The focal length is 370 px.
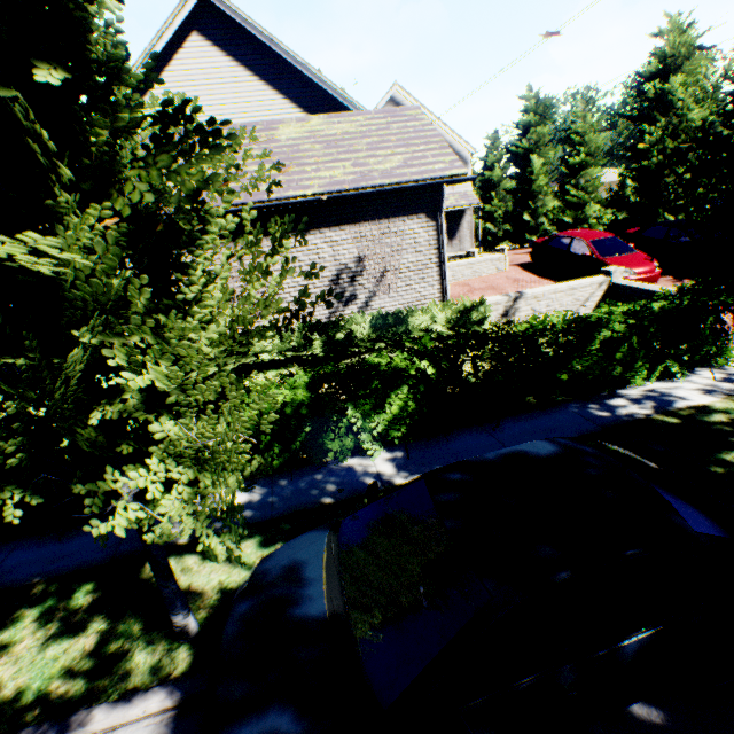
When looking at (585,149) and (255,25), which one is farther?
(585,149)

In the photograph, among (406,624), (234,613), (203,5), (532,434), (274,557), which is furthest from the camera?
(203,5)

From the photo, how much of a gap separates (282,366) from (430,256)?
4870mm

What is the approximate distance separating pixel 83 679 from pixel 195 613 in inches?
42.1

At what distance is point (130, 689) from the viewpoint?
3.51 meters

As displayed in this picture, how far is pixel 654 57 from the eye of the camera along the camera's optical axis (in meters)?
18.1

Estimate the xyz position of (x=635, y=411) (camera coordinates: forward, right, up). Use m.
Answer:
(6.79, 4.98, -0.82)

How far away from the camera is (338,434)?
6668mm

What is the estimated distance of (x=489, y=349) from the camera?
9.17 m

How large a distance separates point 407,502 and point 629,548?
1.64 m

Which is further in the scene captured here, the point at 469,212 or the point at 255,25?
the point at 469,212

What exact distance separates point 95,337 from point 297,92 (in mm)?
16165

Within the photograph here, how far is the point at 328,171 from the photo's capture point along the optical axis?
9.05 meters

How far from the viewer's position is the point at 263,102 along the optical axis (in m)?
14.3

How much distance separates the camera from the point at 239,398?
2441mm

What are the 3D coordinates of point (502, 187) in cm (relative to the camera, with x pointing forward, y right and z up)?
(3466, 1283, 1695)

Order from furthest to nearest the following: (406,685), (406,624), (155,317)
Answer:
(155,317) > (406,624) > (406,685)

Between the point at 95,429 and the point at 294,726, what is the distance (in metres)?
2.54

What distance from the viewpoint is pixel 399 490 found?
3.53m

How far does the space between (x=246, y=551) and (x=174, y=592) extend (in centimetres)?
128

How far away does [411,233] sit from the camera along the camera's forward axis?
955cm

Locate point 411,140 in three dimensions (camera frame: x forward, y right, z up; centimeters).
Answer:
(996, 120, 615)
